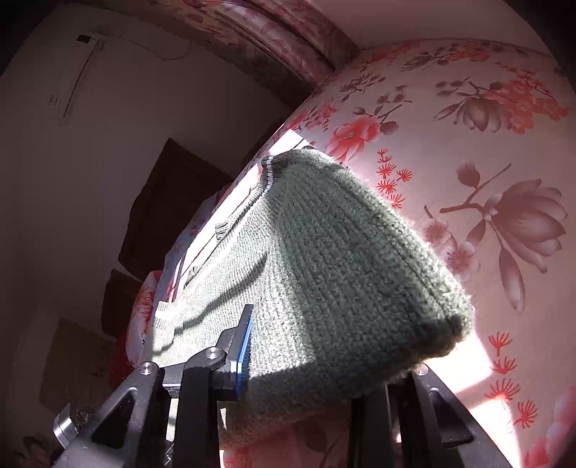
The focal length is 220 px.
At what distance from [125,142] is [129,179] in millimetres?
346

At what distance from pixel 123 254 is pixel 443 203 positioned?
2.564 m

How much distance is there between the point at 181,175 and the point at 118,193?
2.311 feet

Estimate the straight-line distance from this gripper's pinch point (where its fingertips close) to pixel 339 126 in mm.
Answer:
217

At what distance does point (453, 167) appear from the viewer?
0.320 ft

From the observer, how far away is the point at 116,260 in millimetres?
2007

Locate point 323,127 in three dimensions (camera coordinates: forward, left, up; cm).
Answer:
(25.9, -5.3, 16.3)

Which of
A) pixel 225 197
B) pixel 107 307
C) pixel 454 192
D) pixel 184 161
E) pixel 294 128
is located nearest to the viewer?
pixel 454 192

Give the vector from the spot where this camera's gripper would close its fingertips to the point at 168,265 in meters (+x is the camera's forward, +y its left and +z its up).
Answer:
(1.126, 0.718, -0.049)

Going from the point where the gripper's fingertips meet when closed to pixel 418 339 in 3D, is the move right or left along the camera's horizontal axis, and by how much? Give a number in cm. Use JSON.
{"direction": "right", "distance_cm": 3.9}

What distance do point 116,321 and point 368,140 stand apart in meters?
3.764

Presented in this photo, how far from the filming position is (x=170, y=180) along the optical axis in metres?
1.576

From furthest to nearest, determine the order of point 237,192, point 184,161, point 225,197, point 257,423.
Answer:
point 184,161 > point 225,197 > point 237,192 > point 257,423

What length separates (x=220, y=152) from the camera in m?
1.582

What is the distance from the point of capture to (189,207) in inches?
67.75

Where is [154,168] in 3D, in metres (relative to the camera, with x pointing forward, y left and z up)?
(1.499, 1.042, 0.673)

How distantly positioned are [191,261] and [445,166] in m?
0.501

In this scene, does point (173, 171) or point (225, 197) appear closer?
point (225, 197)

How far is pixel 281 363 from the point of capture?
79 mm

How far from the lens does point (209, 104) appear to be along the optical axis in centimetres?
131.6

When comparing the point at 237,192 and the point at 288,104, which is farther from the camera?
the point at 288,104

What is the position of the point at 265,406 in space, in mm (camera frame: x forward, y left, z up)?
(72, 7, -61)

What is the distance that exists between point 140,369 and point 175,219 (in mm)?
1947

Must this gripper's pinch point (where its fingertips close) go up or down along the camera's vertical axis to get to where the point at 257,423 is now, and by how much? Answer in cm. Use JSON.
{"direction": "down", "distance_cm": 3.6}

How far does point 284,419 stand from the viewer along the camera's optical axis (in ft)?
0.226

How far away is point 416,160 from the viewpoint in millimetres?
123

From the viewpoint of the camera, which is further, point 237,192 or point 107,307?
point 107,307
